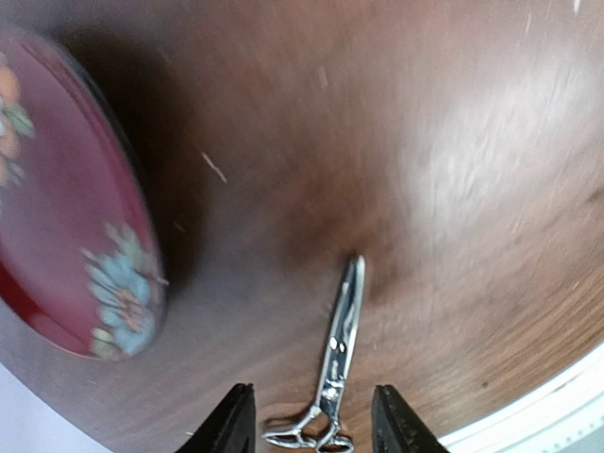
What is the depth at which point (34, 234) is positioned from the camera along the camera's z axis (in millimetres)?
112

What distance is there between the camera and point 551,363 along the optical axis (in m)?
0.123

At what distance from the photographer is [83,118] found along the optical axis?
8.2cm

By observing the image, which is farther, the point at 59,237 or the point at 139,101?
the point at 59,237

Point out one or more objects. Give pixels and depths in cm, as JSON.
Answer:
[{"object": "red flowered plate", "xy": [58, 236], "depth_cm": 11.0}]

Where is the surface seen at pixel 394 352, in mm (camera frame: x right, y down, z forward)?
(35, 49, 125)

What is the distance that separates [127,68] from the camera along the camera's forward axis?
0.082m

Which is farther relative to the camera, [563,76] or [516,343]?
[516,343]

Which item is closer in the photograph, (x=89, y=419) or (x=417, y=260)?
(x=417, y=260)

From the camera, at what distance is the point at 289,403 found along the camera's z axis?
0.498 feet

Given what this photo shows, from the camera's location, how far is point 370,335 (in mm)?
122

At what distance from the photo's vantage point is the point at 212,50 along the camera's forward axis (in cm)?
7.9

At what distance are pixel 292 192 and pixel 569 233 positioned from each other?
4.04 inches

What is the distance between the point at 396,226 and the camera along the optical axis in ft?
0.323

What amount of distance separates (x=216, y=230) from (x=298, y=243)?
2.9 centimetres

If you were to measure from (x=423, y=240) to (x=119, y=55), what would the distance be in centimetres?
11.8

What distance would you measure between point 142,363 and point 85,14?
17.2cm

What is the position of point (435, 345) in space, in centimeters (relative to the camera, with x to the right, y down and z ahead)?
(5.3, 4.7, 12.1)
